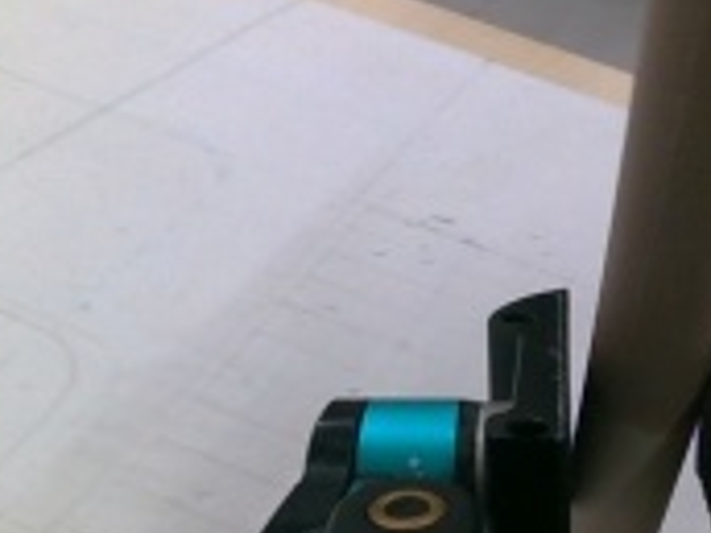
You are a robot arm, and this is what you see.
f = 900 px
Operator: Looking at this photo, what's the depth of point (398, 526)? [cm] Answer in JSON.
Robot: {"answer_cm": 6.7}
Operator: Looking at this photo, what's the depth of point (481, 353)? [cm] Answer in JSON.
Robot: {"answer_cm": 34.1}
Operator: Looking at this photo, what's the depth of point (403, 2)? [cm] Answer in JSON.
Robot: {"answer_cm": 65.1}
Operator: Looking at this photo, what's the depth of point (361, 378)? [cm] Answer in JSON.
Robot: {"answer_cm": 32.4}
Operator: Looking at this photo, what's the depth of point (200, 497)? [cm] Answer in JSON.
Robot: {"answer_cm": 27.7}
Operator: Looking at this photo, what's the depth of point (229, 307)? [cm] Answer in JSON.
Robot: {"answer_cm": 34.6}
